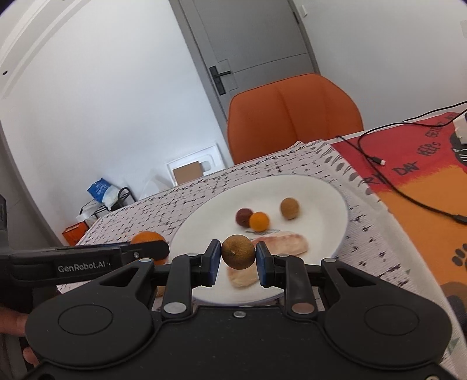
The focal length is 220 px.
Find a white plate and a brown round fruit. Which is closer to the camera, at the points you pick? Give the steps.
White plate: at (321, 221), depth ≈ 22.9 cm
Brown round fruit: at (289, 206), depth ≈ 26.1 cm
Depths: 22.9 < 26.1
Closer to the camera: white plate
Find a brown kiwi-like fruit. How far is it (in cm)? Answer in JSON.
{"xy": [237, 250], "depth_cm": 12.4}
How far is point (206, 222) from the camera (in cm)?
29.6
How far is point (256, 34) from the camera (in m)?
1.310
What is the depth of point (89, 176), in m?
1.821
